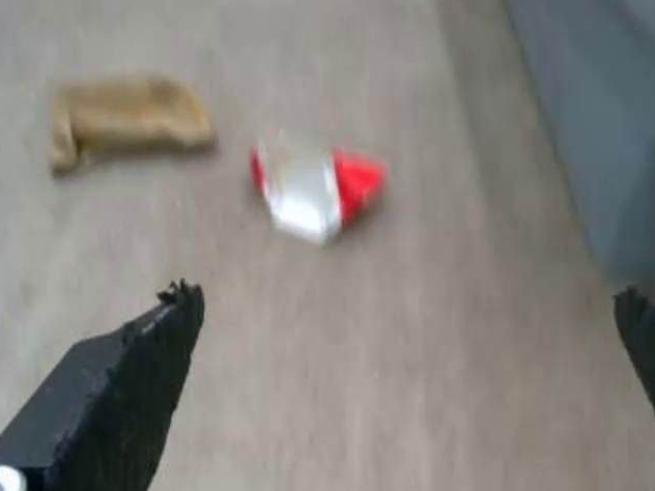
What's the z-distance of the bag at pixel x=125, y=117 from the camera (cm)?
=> 57.5 cm
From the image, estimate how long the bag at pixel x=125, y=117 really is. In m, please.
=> 0.163 m
